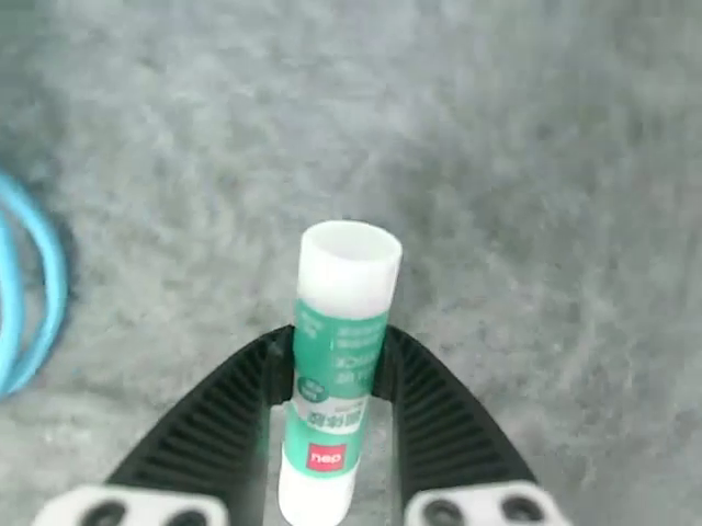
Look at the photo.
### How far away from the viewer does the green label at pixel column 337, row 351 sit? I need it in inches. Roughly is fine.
Seen from the camera, the green label at pixel column 337, row 351 lies at a depth of 5 inches.

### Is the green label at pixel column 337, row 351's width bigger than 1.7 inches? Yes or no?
No.

